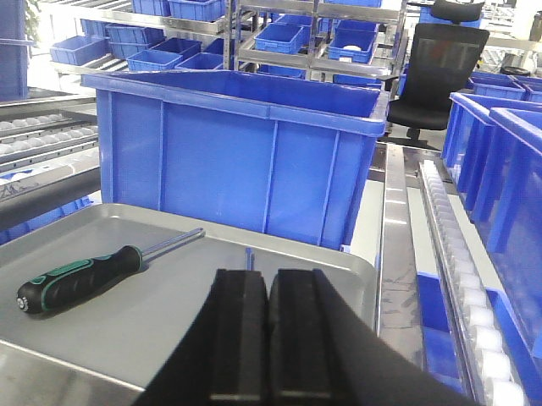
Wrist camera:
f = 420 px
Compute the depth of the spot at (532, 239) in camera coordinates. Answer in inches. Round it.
16 in
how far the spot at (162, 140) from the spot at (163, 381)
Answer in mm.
423 mm
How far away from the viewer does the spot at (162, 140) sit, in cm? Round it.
47 cm
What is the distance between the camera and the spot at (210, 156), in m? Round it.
0.47 m
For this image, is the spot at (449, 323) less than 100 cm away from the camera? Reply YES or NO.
YES
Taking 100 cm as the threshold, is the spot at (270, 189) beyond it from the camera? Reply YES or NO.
NO
